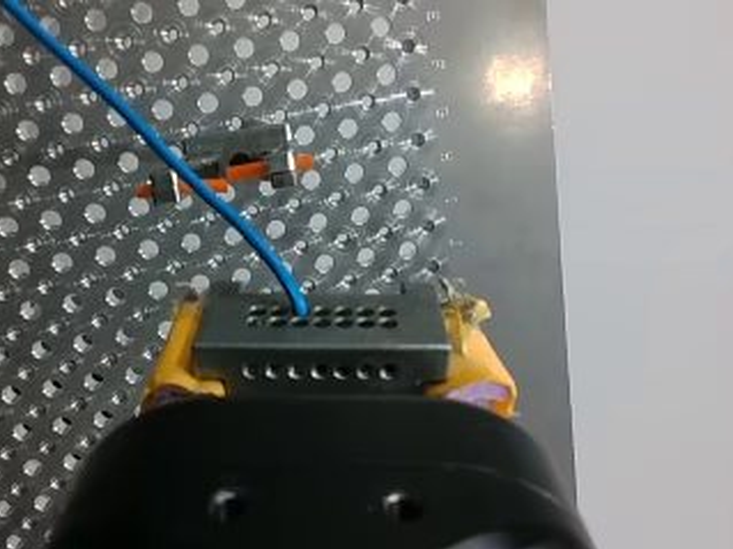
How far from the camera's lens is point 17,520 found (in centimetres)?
34.4

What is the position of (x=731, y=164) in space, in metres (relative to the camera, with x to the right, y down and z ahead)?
(0.203, -0.061, 0.402)

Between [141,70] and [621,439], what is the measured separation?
346 millimetres

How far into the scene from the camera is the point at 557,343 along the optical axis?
38.8cm

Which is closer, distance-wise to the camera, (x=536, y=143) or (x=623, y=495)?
(x=536, y=143)

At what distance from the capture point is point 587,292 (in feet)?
1.326

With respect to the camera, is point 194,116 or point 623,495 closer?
point 194,116

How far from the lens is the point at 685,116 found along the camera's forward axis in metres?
0.390

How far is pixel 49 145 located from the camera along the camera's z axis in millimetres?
307

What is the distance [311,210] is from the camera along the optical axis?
1.147ft

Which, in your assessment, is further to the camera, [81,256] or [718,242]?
[718,242]

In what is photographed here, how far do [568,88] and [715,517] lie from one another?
0.295 meters

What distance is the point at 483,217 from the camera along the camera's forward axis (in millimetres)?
362

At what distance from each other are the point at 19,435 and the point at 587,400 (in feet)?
1.037

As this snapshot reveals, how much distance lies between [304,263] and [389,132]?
3.08 inches

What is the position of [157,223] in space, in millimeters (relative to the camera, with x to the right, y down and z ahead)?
(-99, -24, 323)

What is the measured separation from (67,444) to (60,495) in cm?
2.9

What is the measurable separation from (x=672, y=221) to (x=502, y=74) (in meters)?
0.139

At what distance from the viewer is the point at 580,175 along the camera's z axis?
0.386 metres

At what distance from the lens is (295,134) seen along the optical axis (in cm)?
33.9

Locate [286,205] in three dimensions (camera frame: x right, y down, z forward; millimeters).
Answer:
(-41, -35, 347)
